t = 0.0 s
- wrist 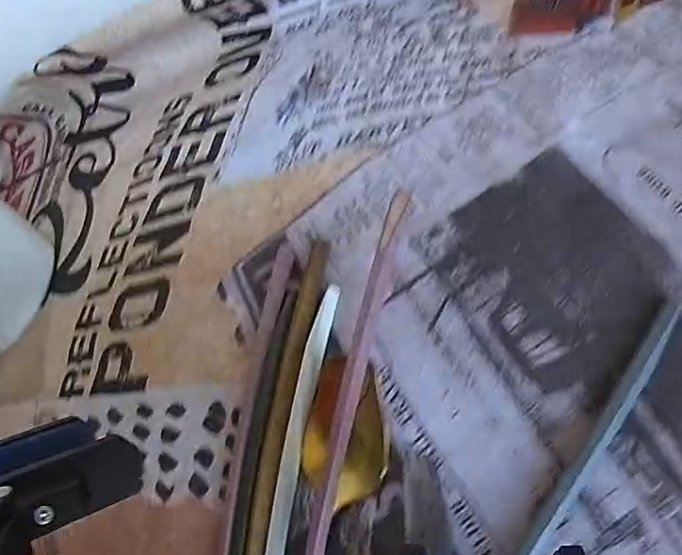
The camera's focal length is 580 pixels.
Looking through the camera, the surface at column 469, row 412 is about seventeen centimetres away.
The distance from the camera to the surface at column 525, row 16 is twenty-eight centimetres.
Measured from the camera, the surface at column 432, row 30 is thirty centimetres away.
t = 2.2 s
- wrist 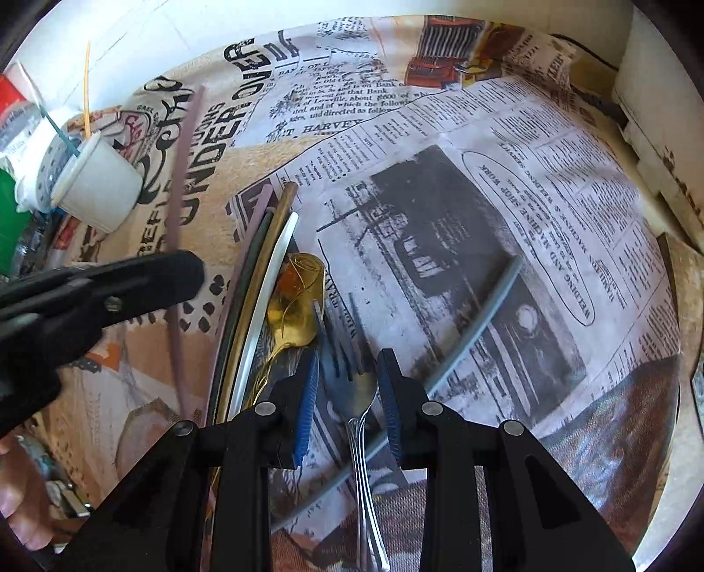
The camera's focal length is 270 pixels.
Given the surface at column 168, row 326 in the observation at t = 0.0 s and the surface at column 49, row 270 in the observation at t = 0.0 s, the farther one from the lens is the surface at column 49, row 270 in the observation at t = 0.0 s.
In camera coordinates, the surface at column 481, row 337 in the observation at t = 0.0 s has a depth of nineteen centimetres.
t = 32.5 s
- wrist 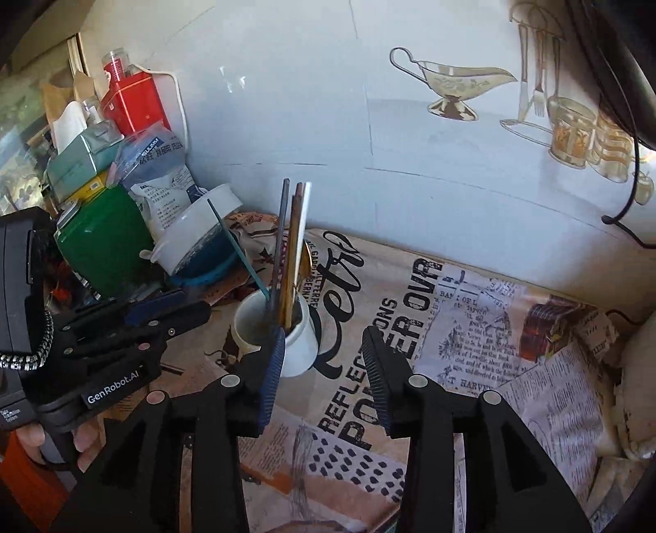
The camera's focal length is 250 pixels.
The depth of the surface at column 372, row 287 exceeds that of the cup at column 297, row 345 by thirteen centimetres.
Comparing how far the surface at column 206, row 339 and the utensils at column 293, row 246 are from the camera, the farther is the surface at column 206, row 339.
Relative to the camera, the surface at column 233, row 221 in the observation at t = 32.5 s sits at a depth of thirty-nine centimetres.
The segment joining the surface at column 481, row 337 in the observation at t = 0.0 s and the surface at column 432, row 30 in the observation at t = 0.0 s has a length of twenty centimetres.
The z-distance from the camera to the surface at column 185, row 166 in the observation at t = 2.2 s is twenty-one centimetres.
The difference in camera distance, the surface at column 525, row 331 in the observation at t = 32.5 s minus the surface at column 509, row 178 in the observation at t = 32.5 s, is six centimetres.
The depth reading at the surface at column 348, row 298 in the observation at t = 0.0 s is twenty-two centimetres.
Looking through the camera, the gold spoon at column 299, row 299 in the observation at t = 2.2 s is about thirteen centimetres away.
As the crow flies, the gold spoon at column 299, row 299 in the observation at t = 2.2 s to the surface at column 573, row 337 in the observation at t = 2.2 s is fifteen centimetres.
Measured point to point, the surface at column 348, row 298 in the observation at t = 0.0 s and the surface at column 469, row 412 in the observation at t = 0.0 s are seven centimetres apart.
